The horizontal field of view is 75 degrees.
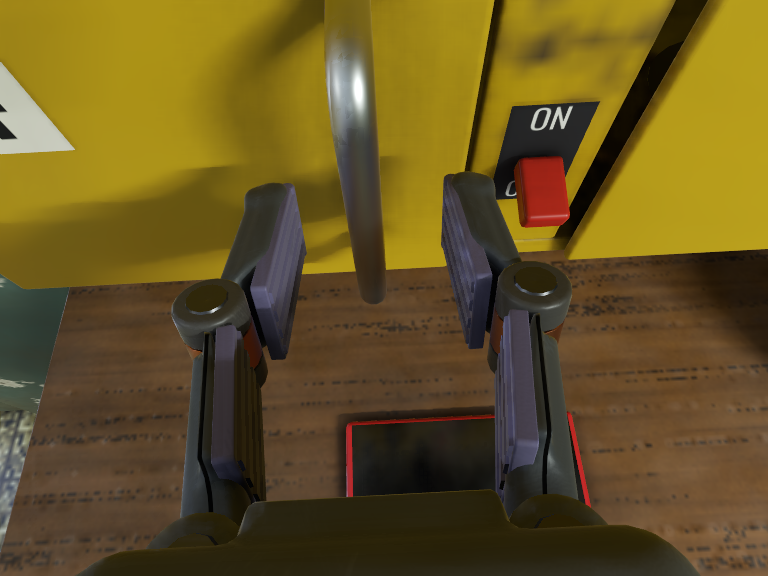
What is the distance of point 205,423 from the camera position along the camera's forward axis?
82 mm

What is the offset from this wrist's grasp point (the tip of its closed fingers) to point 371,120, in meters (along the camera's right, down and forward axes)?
(0.001, -0.022, -0.033)

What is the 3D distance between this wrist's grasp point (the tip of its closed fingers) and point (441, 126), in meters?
0.048

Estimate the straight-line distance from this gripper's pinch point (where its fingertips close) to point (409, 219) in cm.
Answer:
6.8

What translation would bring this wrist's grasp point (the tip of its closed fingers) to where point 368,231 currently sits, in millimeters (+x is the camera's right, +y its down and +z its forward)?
(-1, -3, 0)

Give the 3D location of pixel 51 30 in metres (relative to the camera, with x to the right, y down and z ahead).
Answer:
(-0.080, -0.062, 0.121)

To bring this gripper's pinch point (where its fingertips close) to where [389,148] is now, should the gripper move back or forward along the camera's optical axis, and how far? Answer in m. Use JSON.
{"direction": "forward", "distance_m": 0.027}

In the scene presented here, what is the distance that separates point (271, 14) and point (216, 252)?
0.388 feet

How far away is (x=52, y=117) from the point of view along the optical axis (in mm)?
145

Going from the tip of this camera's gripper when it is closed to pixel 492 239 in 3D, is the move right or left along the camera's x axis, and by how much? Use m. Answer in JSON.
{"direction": "right", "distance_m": 0.028}

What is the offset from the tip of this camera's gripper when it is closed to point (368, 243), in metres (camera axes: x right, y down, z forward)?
(-0.001, 0.000, 0.006)

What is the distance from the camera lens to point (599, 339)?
34.6 centimetres

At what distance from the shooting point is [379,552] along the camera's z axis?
5.4cm

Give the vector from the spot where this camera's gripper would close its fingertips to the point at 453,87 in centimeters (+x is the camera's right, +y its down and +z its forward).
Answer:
(2.3, -4.5, 0.6)

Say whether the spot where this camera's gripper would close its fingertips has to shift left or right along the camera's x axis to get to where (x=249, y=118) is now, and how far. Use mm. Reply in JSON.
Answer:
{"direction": "left", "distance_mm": 37}

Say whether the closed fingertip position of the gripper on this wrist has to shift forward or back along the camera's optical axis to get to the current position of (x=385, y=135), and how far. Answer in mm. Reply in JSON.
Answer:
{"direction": "forward", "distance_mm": 22}

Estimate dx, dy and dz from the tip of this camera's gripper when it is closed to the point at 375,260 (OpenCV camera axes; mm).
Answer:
(1, 4, 15)

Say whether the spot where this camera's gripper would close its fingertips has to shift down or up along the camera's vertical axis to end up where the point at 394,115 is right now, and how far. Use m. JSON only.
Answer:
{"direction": "up", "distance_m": 0.040}

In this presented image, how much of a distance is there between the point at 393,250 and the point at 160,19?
0.127 m

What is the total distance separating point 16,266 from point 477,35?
21.4 centimetres
